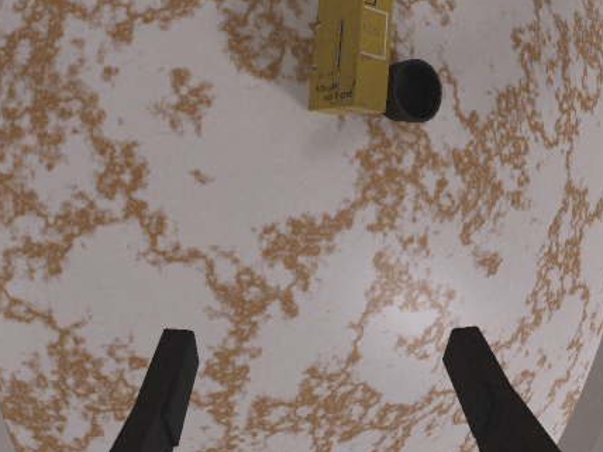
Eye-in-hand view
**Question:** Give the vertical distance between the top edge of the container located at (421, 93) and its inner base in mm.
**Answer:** around 15 mm

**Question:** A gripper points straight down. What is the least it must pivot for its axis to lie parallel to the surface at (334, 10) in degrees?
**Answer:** around 0°

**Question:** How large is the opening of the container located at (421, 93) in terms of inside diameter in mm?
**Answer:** around 30 mm

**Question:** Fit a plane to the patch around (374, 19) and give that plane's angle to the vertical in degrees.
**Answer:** around 90°

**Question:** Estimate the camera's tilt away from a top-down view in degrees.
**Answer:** around 27°

